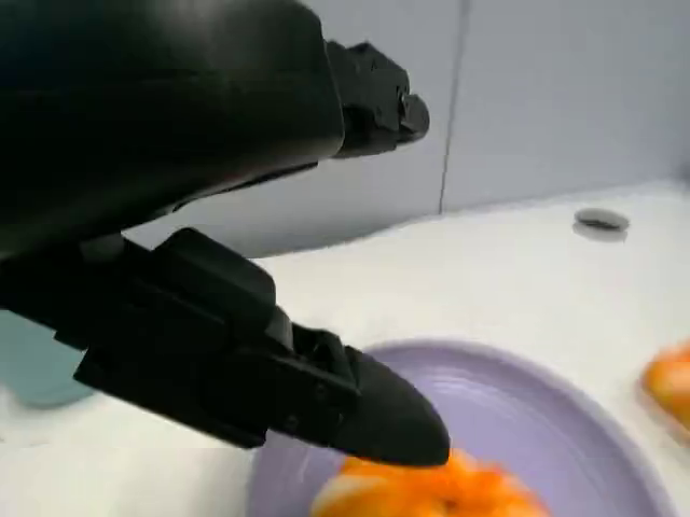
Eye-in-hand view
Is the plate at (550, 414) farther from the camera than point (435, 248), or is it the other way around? point (435, 248)
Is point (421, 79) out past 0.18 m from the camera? yep
